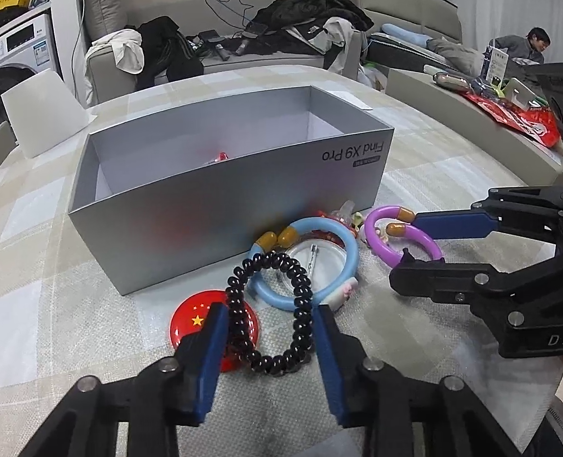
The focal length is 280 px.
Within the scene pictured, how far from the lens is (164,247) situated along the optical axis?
12.9cm

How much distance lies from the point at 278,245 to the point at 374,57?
2.17m

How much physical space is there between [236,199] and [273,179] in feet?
0.07

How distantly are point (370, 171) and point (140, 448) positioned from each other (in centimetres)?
17.7

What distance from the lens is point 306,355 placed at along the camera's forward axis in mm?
118

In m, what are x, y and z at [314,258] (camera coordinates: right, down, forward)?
(0.019, 0.017, 0.155)

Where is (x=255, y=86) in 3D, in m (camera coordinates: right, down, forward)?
(-0.041, -0.235, 0.415)

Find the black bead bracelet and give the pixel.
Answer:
[268,312]

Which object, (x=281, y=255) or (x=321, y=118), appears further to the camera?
(x=321, y=118)

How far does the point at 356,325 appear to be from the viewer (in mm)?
130

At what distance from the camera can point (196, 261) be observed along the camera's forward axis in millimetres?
147

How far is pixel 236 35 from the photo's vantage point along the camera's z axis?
3.686 ft

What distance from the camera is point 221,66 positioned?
1.02 metres

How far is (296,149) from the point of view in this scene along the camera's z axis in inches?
5.11

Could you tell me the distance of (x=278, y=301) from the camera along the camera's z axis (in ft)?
0.44

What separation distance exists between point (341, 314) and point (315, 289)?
19 mm

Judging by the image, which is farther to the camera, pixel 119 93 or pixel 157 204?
pixel 119 93

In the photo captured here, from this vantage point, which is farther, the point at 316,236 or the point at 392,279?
the point at 316,236

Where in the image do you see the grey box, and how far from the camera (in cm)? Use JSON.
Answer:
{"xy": [223, 208], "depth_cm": 13.3}
